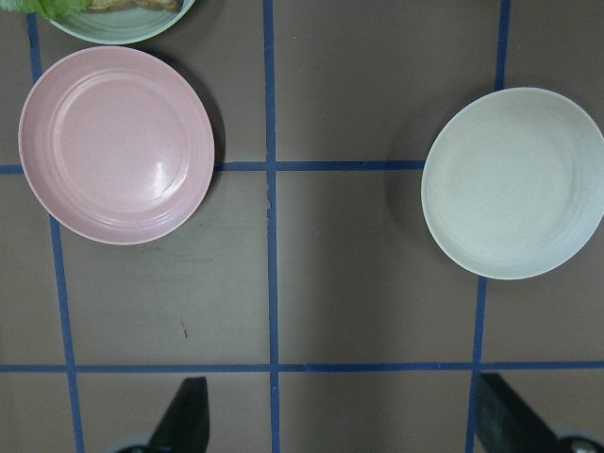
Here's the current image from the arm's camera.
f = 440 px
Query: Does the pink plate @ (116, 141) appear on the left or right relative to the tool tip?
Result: Left.
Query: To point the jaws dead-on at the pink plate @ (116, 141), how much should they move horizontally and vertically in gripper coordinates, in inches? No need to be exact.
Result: Left 9 inches, up 5 inches.
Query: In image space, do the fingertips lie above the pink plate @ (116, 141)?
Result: No.
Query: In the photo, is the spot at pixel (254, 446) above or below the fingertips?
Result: Below.
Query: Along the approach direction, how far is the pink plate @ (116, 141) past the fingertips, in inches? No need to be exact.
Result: Approx. 13 inches.
